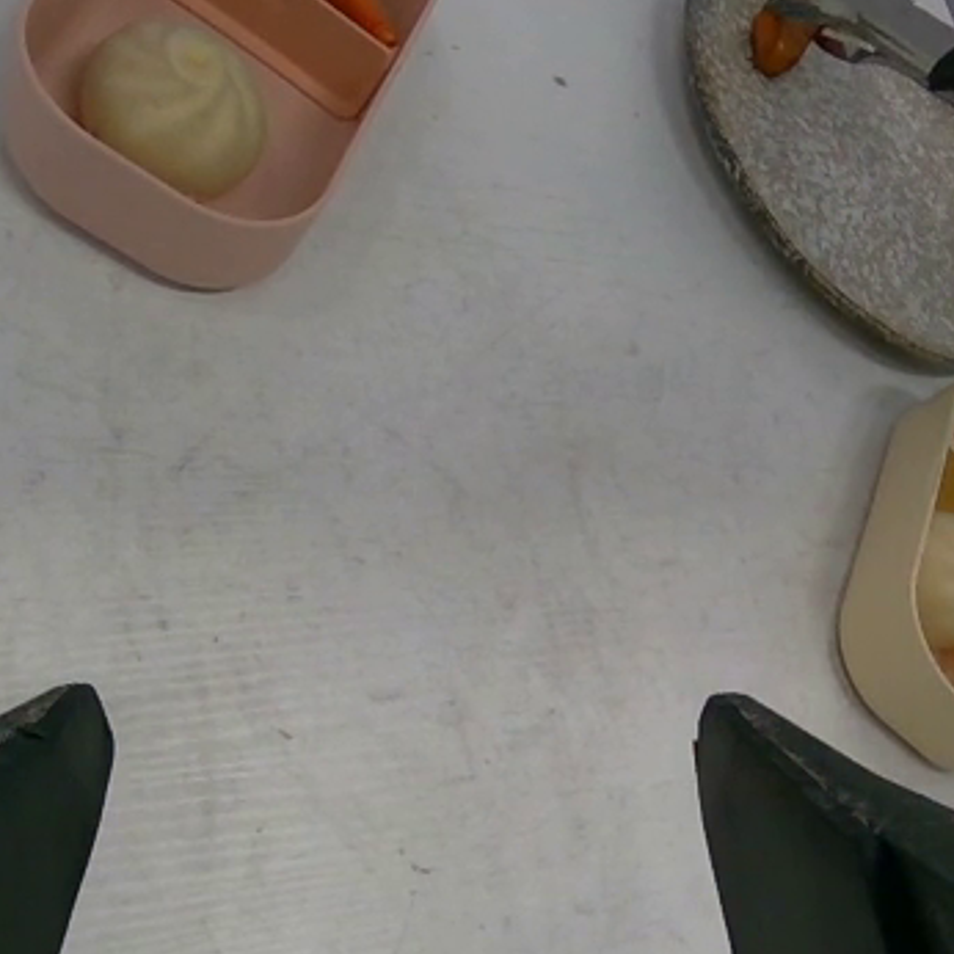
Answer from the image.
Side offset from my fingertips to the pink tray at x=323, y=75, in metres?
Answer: Left by 0.037 m
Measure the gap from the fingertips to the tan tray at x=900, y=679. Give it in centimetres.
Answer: 33.0 cm
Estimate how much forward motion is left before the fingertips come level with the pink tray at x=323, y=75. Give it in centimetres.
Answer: 31.6 cm
